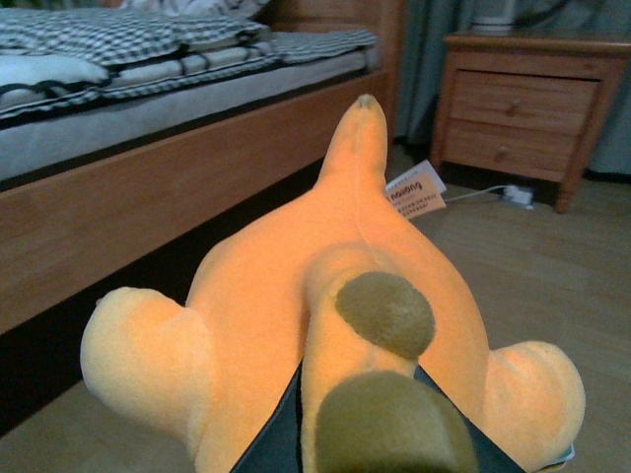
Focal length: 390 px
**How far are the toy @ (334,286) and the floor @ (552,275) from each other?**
116.9 centimetres

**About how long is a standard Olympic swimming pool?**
A standard Olympic swimming pool is 50 metres long.

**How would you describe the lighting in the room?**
Dim, with a shadowy background

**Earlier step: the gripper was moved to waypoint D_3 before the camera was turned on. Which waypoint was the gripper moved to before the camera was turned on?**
The gripper was moved to waypoint D_3.

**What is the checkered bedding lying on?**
The checkered bedding is lying on the bed.

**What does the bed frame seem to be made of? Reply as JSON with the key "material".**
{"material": "wood"}

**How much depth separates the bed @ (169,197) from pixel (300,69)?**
20.4 centimetres

